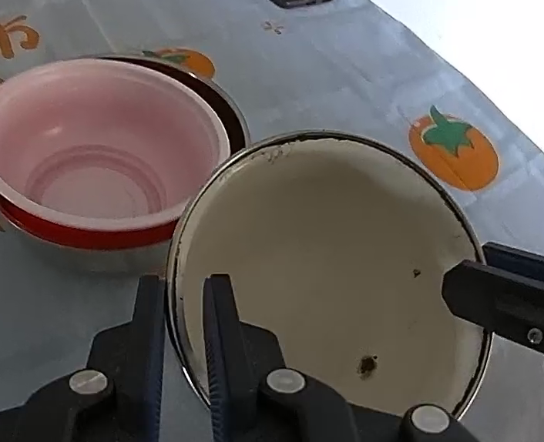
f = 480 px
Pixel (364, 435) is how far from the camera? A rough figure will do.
Looks like 3 inches.

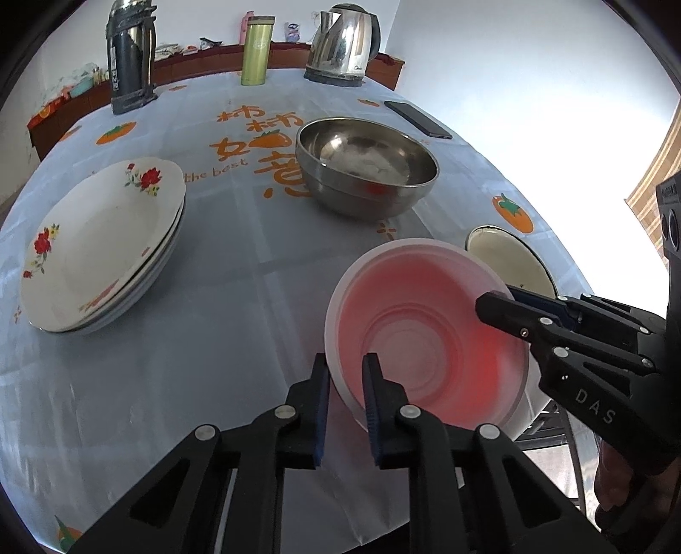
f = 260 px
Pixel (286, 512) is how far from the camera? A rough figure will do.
Looks like 4 inches.

